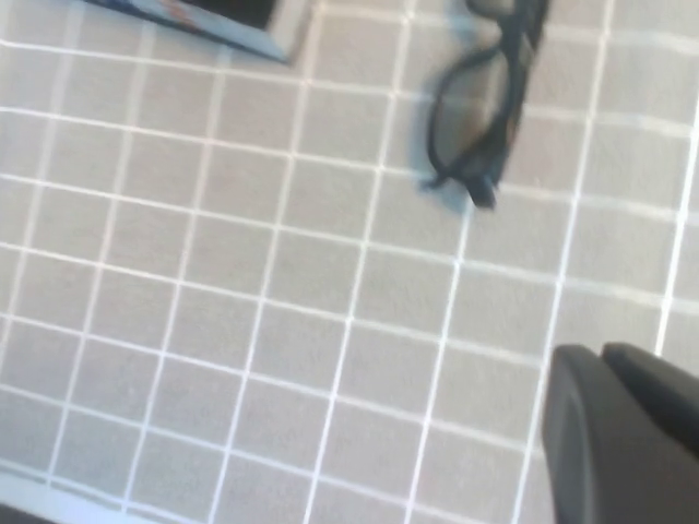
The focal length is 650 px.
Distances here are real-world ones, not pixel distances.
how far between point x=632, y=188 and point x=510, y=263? 6.8 cm
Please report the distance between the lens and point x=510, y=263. 33.1 cm
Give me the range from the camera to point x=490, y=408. 32.4 cm
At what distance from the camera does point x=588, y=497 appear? 6.3 cm
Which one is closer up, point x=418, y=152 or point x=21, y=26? point x=418, y=152
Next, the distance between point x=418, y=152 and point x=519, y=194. 5.6 cm
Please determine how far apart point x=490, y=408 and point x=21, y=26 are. 35.6 cm
